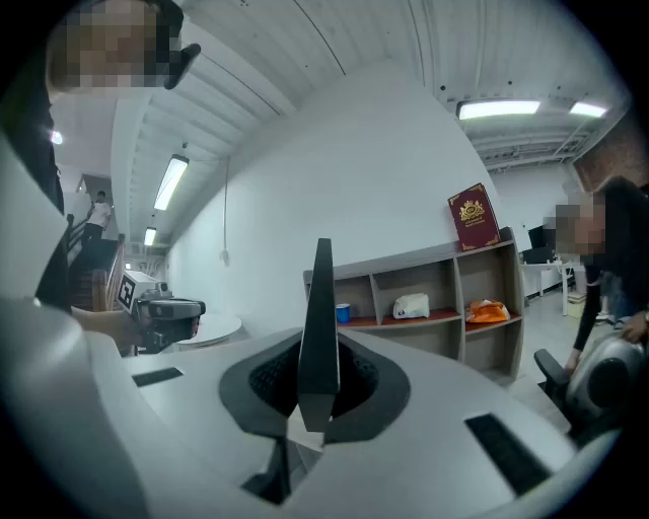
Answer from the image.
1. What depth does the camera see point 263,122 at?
127.7 centimetres from the camera.
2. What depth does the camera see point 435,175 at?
57.5 centimetres from the camera.
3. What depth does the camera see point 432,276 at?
57.1 centimetres from the camera.
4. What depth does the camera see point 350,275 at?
61.5 centimetres from the camera.
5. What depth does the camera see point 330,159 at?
85.7 centimetres from the camera.
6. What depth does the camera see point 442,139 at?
54.9 centimetres from the camera.
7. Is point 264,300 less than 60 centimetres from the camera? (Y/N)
N
